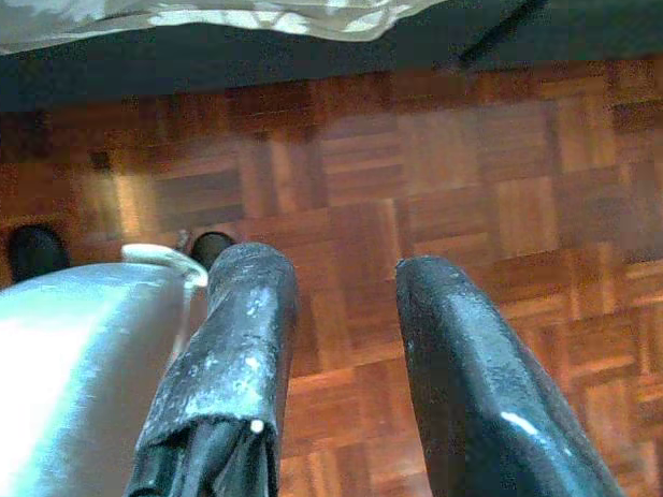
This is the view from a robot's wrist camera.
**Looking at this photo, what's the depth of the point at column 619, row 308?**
Its depth is about 32.5 inches.

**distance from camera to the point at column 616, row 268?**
Its depth is about 32.1 inches.

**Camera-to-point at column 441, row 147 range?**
It's roughly 28.7 inches from the lens.

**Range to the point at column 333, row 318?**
About 28.6 inches from the camera.

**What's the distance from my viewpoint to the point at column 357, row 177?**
28.2 inches or so.

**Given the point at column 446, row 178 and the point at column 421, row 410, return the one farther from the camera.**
Looks like the point at column 446, row 178.

